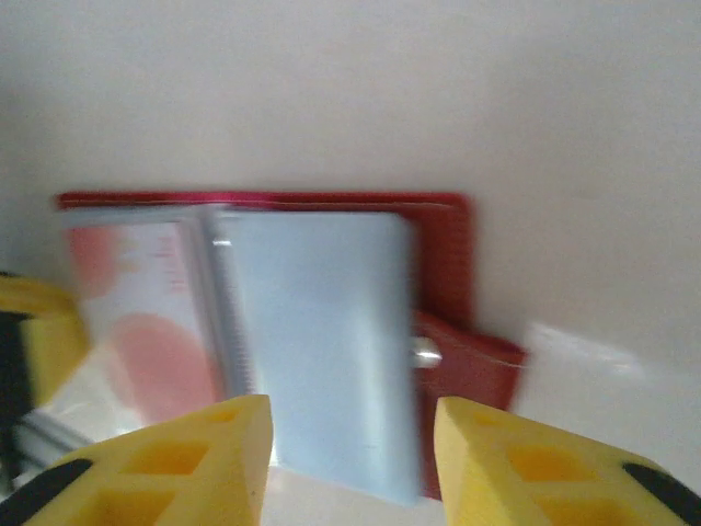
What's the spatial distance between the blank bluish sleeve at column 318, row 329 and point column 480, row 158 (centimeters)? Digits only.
6.5
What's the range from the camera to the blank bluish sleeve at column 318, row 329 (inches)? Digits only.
5.0
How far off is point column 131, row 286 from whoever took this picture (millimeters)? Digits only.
156
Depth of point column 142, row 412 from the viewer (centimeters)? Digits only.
17.8
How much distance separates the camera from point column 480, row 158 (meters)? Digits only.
0.107
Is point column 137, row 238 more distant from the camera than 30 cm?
nope
